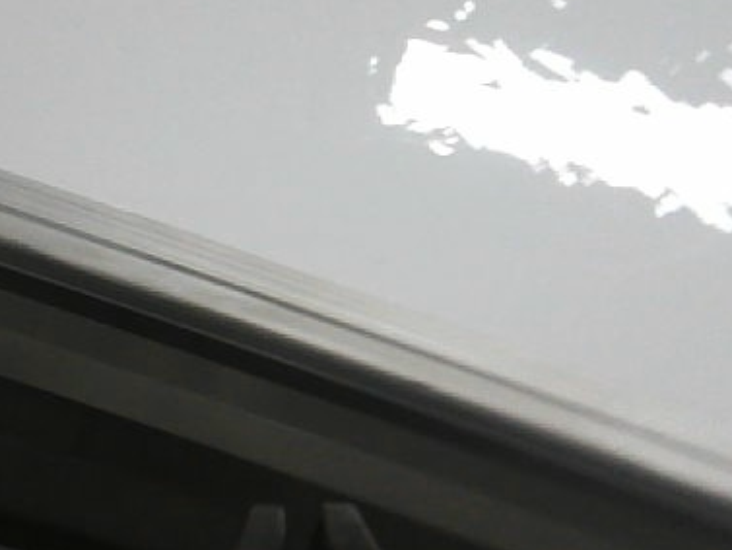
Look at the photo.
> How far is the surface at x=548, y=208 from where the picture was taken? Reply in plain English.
From the viewpoint of this photo, the surface at x=548, y=208 is 260 mm away.
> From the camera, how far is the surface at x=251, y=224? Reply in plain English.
From where the picture was taken, the surface at x=251, y=224 is about 245 mm away.
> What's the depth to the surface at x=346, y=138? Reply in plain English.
The surface at x=346, y=138 has a depth from the camera of 255 mm.
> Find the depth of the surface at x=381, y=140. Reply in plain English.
The picture puts the surface at x=381, y=140 at a depth of 256 mm.
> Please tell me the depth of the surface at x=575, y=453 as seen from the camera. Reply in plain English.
The distance between the lens and the surface at x=575, y=453 is 247 mm.
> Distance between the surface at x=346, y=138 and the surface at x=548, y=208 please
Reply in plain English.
The vector from the surface at x=346, y=138 to the surface at x=548, y=208 has a length of 57 mm.
